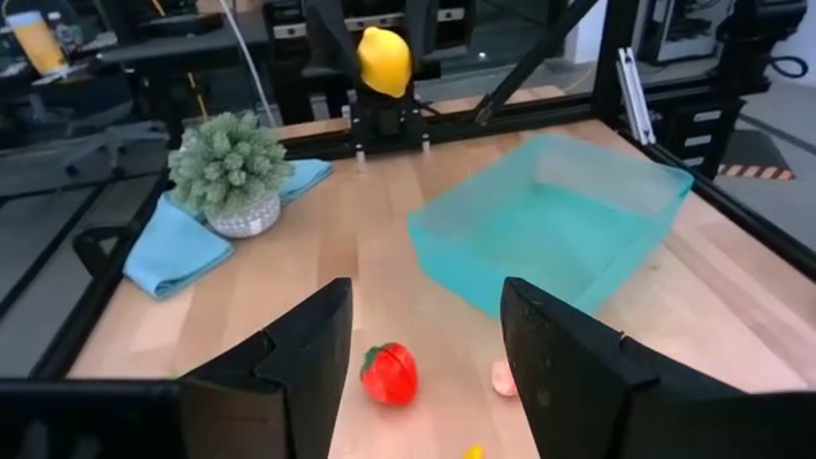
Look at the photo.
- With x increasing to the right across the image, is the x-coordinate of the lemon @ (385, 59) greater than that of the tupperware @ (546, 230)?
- No.
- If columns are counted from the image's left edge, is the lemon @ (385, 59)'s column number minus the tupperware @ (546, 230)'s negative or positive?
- Negative.
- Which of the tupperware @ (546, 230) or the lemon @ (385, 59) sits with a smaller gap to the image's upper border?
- The lemon.
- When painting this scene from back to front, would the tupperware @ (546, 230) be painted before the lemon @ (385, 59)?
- Yes.
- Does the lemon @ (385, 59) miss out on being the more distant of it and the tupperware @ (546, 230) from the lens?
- Yes.
